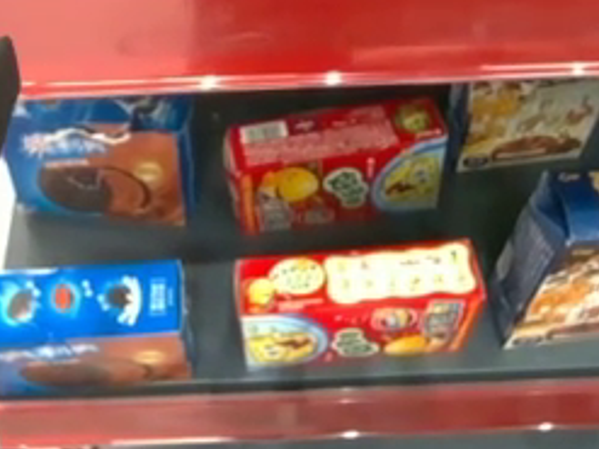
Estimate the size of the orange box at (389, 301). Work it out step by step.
Actual size ≈ 15.0 cm
Opposite edges: (240, 314), (482, 294)
Size in pixels = √((482 − 240)² + (314 − 294)²) = 243 px
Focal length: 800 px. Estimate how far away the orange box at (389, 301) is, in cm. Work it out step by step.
Depth = focal length × actual size / size in pixels = 800 × 15.0 / 243 = 49.4 cm
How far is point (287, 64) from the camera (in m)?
0.224
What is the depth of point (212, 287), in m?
0.574
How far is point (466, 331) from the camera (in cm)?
52.2
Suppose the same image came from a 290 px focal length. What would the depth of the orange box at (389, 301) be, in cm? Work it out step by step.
Depth = focal length × actual size / size in pixels = 290 × 15.0 / 243 = 17.9 cm
